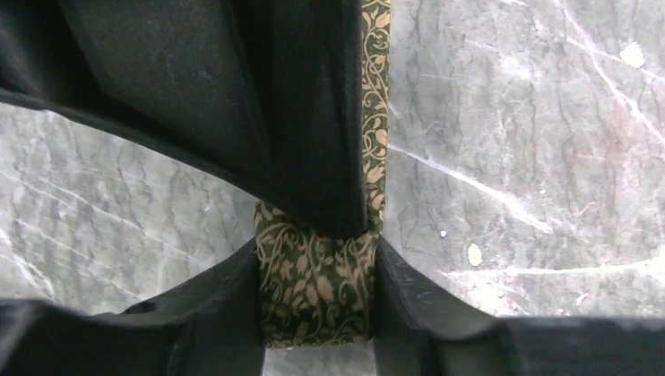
more remote of the surface at 131,106 and the surface at 55,373 ... The surface at 131,106
farthest of the surface at 302,194 and the surface at 373,55 ... The surface at 373,55
the surface at 45,57 observed depth ... 72 mm
sensor-to-surface at 528,61 distance ... 158 mm
measured depth of the surface at 227,70 ... 79 mm
